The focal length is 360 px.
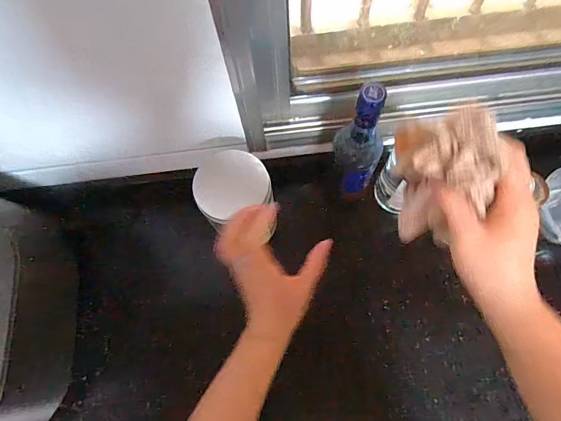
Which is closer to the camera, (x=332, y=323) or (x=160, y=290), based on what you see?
(x=332, y=323)

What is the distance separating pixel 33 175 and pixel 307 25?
0.482 meters

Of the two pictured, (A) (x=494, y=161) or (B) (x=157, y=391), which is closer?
(A) (x=494, y=161)

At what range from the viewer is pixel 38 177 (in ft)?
1.826

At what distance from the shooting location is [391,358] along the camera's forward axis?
0.560m

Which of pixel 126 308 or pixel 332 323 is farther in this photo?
pixel 126 308

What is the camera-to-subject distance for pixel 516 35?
59.6 centimetres

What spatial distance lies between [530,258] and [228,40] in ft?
1.063

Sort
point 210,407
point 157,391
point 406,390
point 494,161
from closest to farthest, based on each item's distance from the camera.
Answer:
point 494,161
point 210,407
point 406,390
point 157,391

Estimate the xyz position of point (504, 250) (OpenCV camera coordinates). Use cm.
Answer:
(16.9, 3.1, 26.6)

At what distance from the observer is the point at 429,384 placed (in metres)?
0.530

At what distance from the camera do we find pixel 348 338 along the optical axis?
58.7 centimetres

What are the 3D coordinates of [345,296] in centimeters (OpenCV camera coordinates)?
(10.9, 14.3, 59.8)

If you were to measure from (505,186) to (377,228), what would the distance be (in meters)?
0.324

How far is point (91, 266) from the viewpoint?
0.641 m

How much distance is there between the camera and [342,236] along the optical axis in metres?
0.605

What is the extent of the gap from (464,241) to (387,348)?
13.77 inches

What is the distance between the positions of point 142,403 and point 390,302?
1.501 ft

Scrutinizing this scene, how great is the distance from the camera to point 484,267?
269mm

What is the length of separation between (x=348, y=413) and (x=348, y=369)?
65 mm

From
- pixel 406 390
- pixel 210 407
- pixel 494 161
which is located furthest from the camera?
pixel 406 390

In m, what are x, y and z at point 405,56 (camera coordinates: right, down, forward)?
(0.219, -0.270, 0.624)

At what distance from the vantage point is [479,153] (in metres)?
0.271
